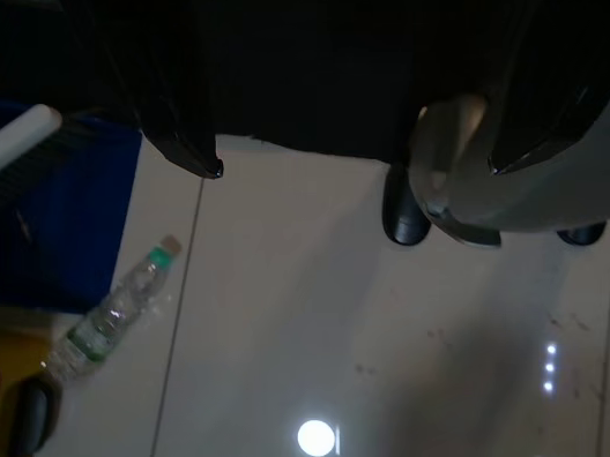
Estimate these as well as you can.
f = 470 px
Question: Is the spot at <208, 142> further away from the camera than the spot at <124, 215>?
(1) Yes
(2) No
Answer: 2

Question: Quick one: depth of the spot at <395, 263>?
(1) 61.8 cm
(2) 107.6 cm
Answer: 1

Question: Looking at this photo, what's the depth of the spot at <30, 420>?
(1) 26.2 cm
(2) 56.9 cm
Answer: 2

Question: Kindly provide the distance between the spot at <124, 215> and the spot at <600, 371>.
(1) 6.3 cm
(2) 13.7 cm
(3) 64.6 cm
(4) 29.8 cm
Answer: 3

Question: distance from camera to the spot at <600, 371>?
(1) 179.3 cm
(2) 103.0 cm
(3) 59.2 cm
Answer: 3

